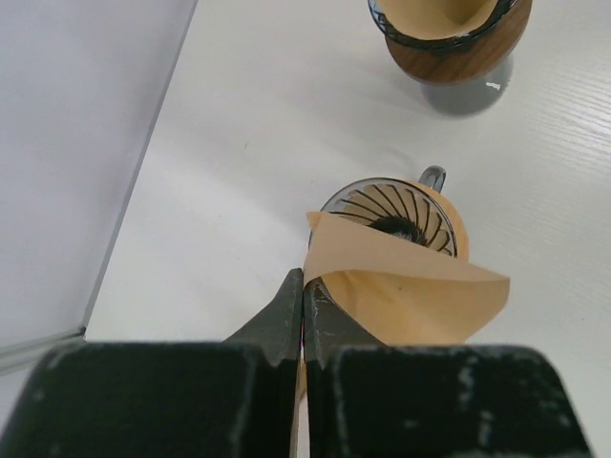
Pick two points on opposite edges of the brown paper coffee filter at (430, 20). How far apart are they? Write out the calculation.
Actual size ~ 5.3 cm
Endpoints: (388, 20), (486, 20)
Apparent size = 486 - 388 = 98 px
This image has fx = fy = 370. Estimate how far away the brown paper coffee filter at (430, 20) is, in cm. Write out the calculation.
Distance = focal length * actual size / apparent size = 370 * 5.3 / 98 = 20.0 cm
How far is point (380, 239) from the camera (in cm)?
15.5
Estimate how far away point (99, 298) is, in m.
0.655
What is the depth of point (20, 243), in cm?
52.5
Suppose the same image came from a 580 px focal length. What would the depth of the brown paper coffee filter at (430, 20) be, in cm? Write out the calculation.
Distance = focal length * actual size / apparent size = 580 * 5.3 / 98 = 31.4 cm
